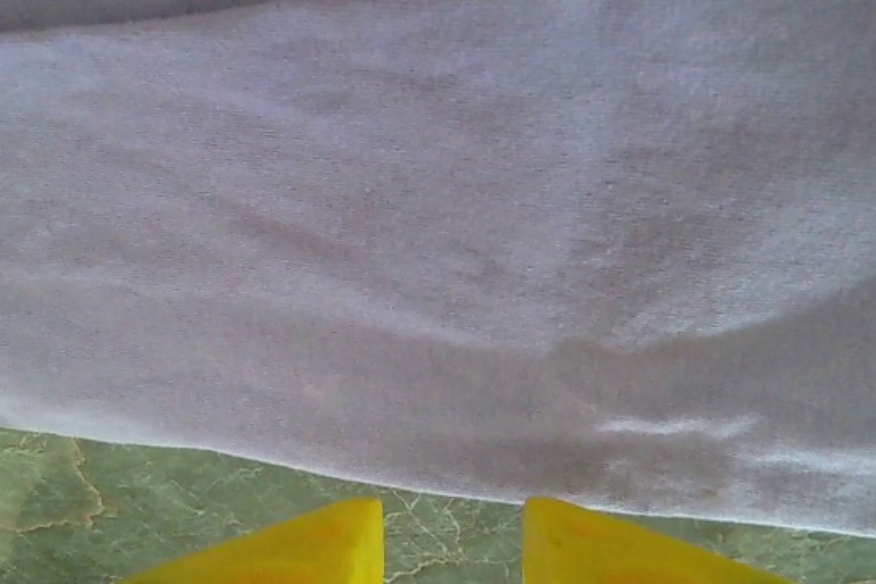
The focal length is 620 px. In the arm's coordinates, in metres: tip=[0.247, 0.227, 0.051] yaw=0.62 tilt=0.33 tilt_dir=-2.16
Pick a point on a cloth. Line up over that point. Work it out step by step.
Cloth: at (581, 222)
Where the gripper would land: (509, 380)
Error right in the image: about 0.011 m
Error up in the image: about 0.035 m
Image right, in the arm's axes = (cos(yaw), sin(yaw)) = (cos(0.62), sin(0.62)) = (0.814, 0.581)
Image up, in the arm's axes = (-sin(yaw), cos(yaw)) = (-0.581, 0.814)
Move = error right * image right + error up * image up = 0.011 * (0.814, 0.581) + 0.035 * (-0.581, 0.814) = (-0.011, 0.035) m
New position = tip + move = (0.247, 0.227) + (-0.011, 0.035) = (0.236, 0.262) m
Distance to move = sqrt((-0.011)^2 + 0.035^2) = 0.037 m
Lined up before moving (within 0.02 m)? 0.037 >= 0.02, so no
